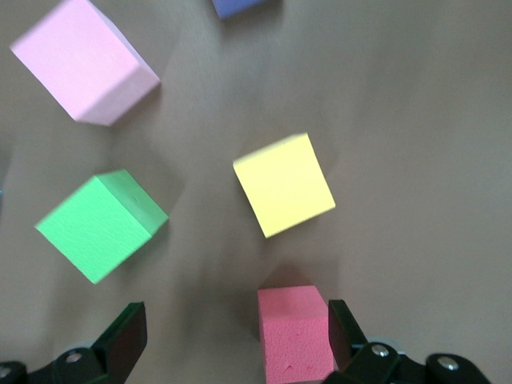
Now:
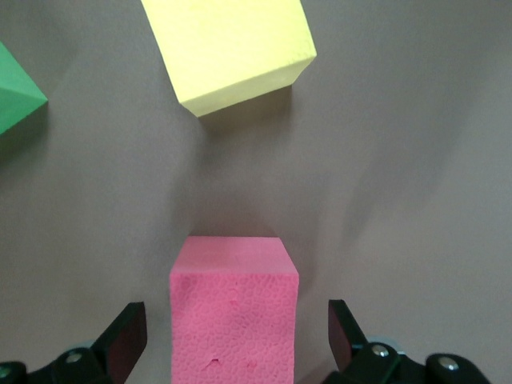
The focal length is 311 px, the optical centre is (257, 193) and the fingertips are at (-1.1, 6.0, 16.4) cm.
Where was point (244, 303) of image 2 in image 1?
[304, 334]
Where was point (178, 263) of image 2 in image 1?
[264, 314]
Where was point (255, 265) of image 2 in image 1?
[306, 311]
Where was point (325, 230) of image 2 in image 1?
[341, 276]
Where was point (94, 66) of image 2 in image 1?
[196, 196]
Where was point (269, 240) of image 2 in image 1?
[308, 288]
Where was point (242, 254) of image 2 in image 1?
[296, 302]
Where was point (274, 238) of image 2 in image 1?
[311, 286]
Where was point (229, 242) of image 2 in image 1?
[285, 292]
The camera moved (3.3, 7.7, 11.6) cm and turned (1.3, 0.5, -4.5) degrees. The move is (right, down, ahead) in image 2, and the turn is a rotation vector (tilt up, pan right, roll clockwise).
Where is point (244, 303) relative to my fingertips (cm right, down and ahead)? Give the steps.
Same point in image 1: (304, 334)
Lens distortion: small
Without the rotation = (304, 334) rotated by (-1.3, -0.5, 4.5) degrees = (290, 346)
Parallax in x = 290 - 244 = 46 px
Pixels from centre = 290 - 257 = 33 px
Depth = (focal length * move right - pixels from centre * move ahead) / parallax = (311 * 3.3 - 33 * 11.6) / 46 = (1026.3 - 382.8) / 46 = 643.5 / 46 = 14.0 cm
Right of the camera = (x - centre x) * depth / focal length = (244 - 257) * 14.0 / 311 = -0.6 cm
Down from the camera = (y - centre y) * depth / focal length = (303 - 193) * 14.0 / 311 = 5.0 cm
From the fingertips = (right, down, depth) - fingertips = (-0.6, 5.0, 14.0) - (-1.1, 6.0, 16.4) = (0.5, -1.0, -2.4) cm
Between the fingers? maybe
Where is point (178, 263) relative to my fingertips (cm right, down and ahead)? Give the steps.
Same point in image 1: (264, 314)
Lens distortion: small
Without the rotation = (264, 314) rotated by (-1.3, -0.5, 4.5) degrees = (251, 322)
Parallax in x = 251 - 178 = 73 px
Pixels from centre = 251 - 257 = -6 px
Depth = (focal length * move right - pixels from centre * move ahead) / parallax = (311 * 3.3 - (-6) * 11.6) / 73 = (1026.3 - (-69.6)) / 73 = 1095.9 / 73 = 15.0 cm
Right of the camera = (x - centre x) * depth / focal length = (178 - 257) * 15.0 / 311 = -3.8 cm
Down from the camera = (y - centre y) * depth / focal length = (263 - 193) * 15.0 / 311 = 3.4 cm
From the fingertips = (right, down, depth) - fingertips = (-3.8, 3.4, 15.0) - (-1.1, 6.0, 16.4) = (-2.7, -2.6, -1.4) cm
Between the fingers? no
